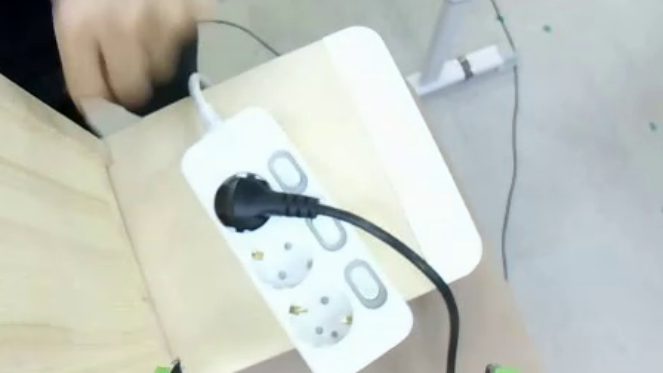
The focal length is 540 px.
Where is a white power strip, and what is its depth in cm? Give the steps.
Location: (315, 273)
Edge pixels: (214, 129), (374, 359)
Apparent span = sqrt((374 - 214)^2 + (359 - 129)^2) = 280 px
True span ≈ 17.3 cm
Distance = focal length * true span / apparent span = 540 * 17.3 / 280 = 33.4 cm
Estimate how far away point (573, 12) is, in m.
1.405
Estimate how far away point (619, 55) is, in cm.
137.6
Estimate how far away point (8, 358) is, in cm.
17.8
